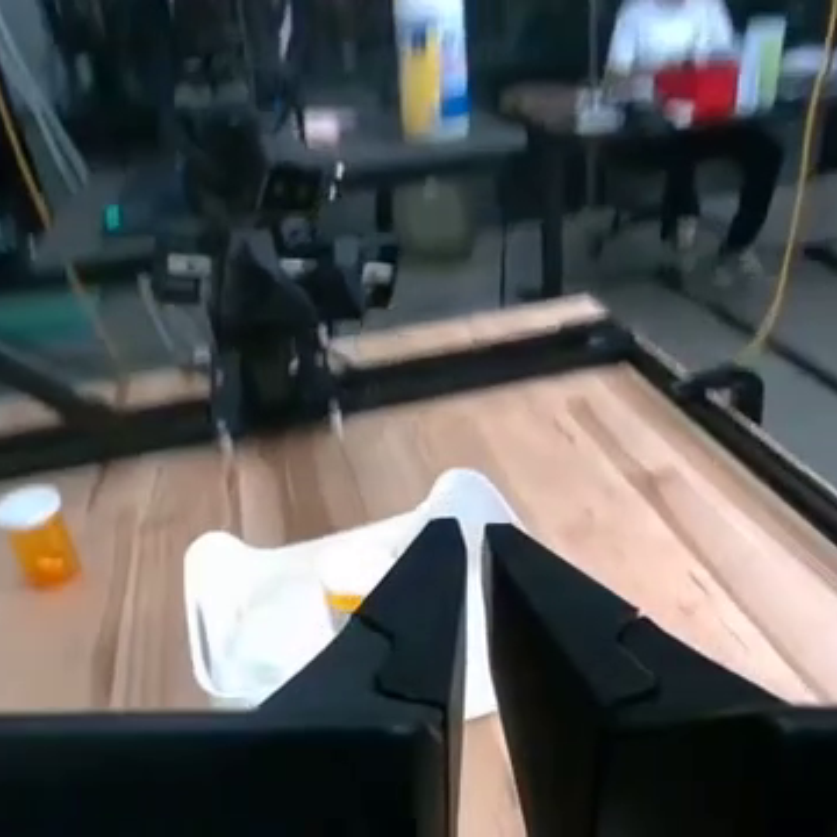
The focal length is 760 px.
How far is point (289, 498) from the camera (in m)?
0.640
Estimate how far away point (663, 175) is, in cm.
295.5
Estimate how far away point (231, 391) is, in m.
0.722
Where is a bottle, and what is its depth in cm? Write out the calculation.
Pixel: (435, 38)
Opposite edges: (401, 70), (466, 67)
Apparent size = √((466 - 401)² + (70 - 67)²) = 65 px
Real size ≈ 10.3 cm
Depth = focal length × real size / apparent size = 760 × 10.3 / 65 = 120.4 cm
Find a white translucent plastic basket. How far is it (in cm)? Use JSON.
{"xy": [245, 577], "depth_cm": 49.3}
